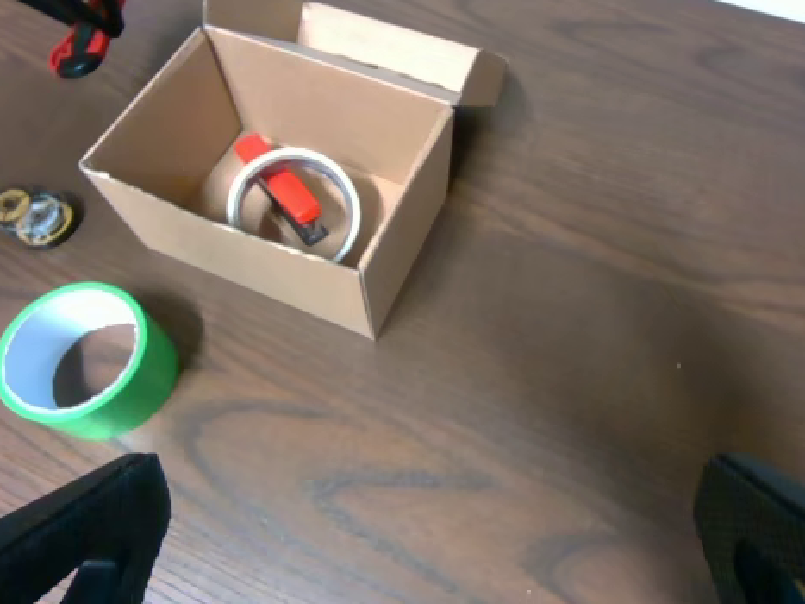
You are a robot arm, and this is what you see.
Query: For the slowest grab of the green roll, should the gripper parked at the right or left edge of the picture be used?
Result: right
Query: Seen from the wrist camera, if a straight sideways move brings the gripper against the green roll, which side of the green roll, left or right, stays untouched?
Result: left
